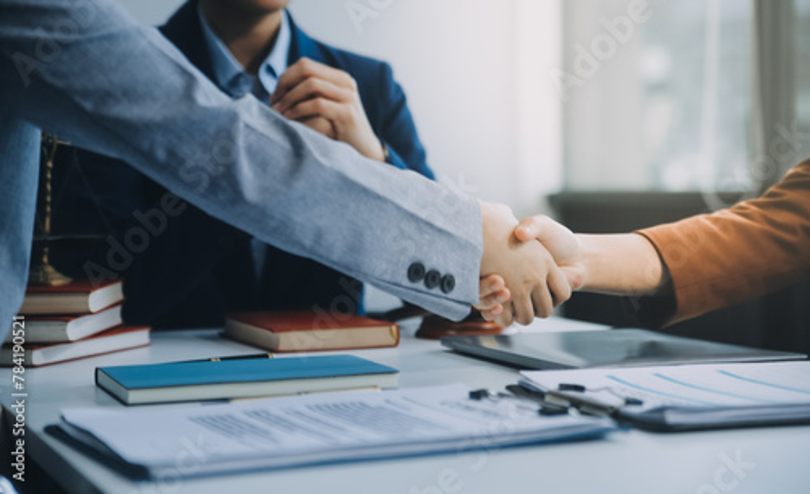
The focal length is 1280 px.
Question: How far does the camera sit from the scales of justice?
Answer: 112.0 cm

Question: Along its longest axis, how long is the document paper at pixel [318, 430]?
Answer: 30.6 cm

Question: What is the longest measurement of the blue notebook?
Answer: 19.7 cm

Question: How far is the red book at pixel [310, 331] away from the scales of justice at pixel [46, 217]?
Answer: 26.7 cm

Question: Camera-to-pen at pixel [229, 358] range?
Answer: 92.2 cm

